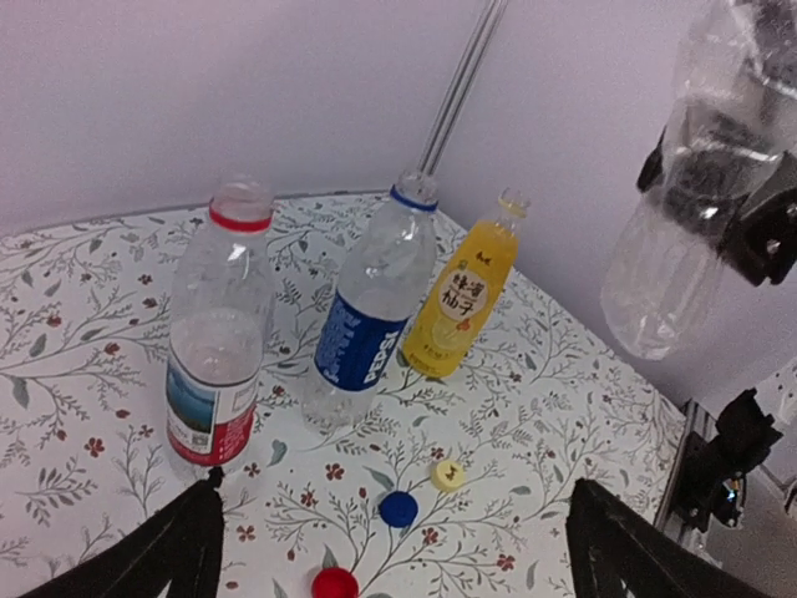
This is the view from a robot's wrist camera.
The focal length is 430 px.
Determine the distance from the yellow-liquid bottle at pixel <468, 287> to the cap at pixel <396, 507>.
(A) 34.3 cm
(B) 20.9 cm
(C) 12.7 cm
B
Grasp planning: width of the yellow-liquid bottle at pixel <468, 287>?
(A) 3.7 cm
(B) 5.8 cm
B
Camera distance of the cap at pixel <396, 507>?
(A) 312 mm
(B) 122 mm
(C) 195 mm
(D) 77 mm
A
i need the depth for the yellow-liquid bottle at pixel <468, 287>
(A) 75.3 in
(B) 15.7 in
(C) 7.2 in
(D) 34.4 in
B
